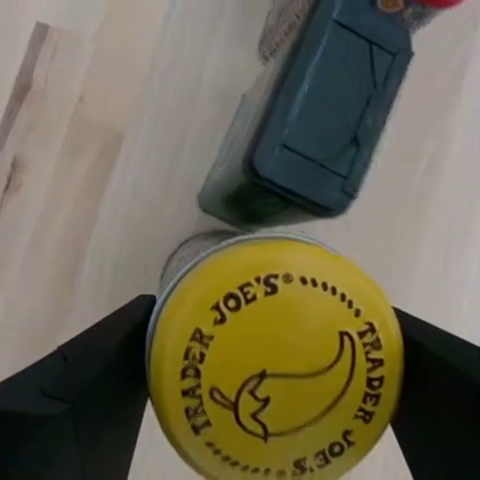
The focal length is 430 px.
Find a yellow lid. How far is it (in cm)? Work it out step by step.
Position in the image: (278, 347)
Edges: (150, 357), (402, 357)
Span in the image = 402 − 150 = 252 px
Physical span ≈ 4.9 cm
Depth = focal length × physical span / span in the image = 430 × 4.9 / 252 = 8.4 cm
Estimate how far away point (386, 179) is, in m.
0.207
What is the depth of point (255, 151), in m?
0.111
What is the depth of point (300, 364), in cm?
8.1
